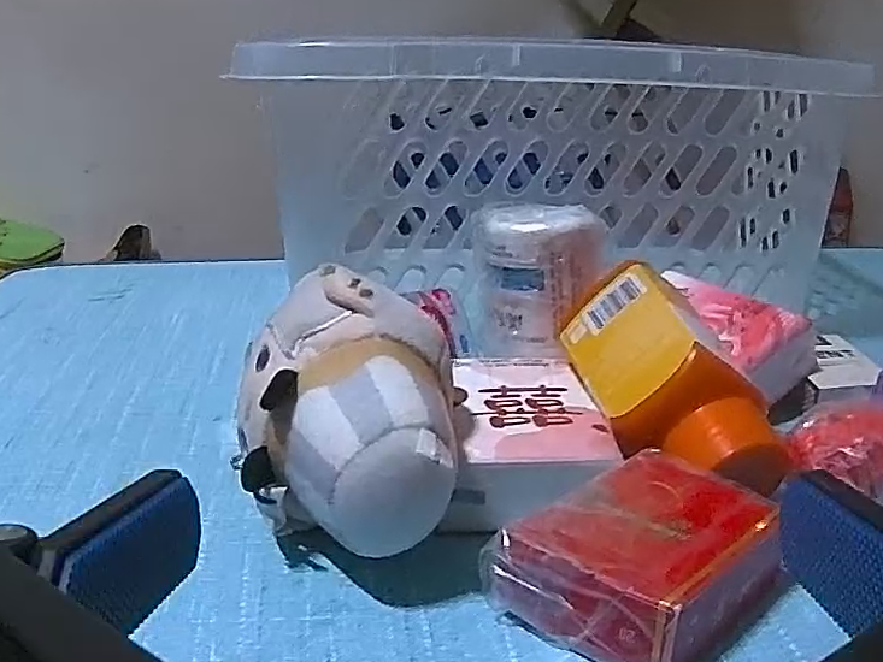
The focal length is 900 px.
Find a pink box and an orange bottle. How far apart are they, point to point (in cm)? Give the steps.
Pink box: at (537, 438), depth ≈ 24.4 cm
Orange bottle: at (645, 356), depth ≈ 25.5 cm
Difference across the image ≈ 3.8 cm
Depth difference = 25.5 − 24.4 = 1.1 cm
Distance = √(difference across the image² + depth difference²) = √(3.8² + 1.1²) = 4.0 cm
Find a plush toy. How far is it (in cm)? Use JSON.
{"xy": [343, 411], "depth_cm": 20.4}
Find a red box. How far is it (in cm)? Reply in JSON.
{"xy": [645, 568], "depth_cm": 18.8}
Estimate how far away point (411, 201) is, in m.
0.353
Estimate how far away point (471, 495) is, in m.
0.237
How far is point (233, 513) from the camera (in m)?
0.248
